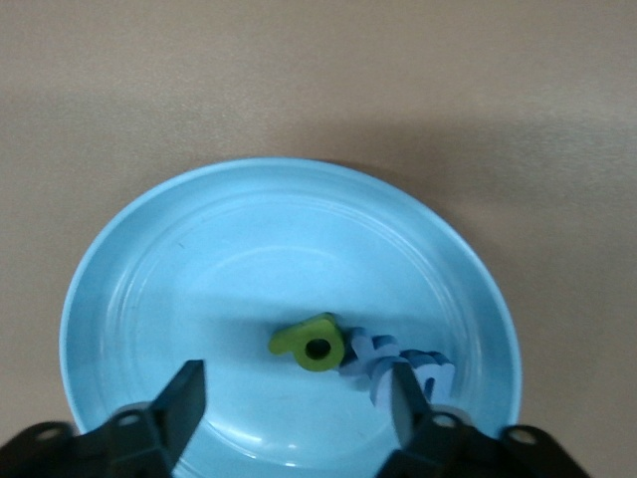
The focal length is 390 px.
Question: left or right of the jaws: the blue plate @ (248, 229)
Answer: Left, I think.

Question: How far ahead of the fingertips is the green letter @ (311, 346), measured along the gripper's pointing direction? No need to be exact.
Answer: Estimated 2 cm.

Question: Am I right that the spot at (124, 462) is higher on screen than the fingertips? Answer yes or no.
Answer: No.

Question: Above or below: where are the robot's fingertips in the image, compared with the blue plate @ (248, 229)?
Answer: In the image, the robot's fingertips are below the blue plate @ (248, 229).

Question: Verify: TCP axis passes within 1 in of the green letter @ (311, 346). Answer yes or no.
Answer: Yes.

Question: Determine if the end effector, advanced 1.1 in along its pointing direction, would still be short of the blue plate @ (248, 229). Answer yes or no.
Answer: No.

